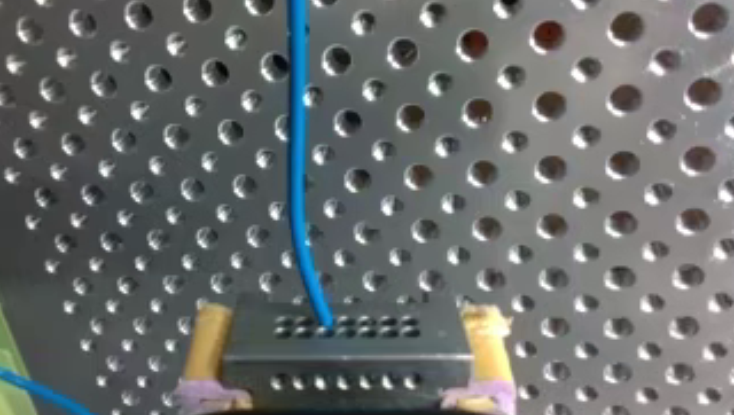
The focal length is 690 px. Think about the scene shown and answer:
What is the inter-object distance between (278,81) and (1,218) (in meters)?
0.131

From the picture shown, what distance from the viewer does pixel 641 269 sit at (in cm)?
22.2

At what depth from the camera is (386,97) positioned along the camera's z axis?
0.211 metres

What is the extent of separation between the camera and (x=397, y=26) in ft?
0.655

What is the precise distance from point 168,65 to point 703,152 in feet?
0.534

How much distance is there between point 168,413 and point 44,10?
0.175 metres

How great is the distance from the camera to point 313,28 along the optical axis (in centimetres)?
20.5

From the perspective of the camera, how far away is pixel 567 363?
0.245 metres

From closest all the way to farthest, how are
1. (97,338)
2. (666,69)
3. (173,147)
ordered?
(666,69) < (173,147) < (97,338)

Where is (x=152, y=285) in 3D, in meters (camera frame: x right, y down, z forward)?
(-0.083, 0.030, 0.264)

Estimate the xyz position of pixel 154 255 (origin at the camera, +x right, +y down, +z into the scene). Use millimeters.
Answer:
(-80, 18, 257)

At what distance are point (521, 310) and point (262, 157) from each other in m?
0.103

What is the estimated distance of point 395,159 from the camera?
0.220 metres

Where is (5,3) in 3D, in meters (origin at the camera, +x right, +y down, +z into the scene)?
(-0.115, -0.065, 0.219)

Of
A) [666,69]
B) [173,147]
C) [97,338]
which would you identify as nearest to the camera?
[666,69]

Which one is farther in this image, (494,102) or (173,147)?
(173,147)

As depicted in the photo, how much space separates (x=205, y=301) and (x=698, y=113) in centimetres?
18.1

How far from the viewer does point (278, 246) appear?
24.5cm

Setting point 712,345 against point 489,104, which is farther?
point 712,345

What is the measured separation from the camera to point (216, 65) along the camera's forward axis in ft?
0.728

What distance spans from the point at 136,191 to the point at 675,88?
177 mm

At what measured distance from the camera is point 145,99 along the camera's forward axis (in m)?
0.226

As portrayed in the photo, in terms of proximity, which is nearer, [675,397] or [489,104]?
[489,104]
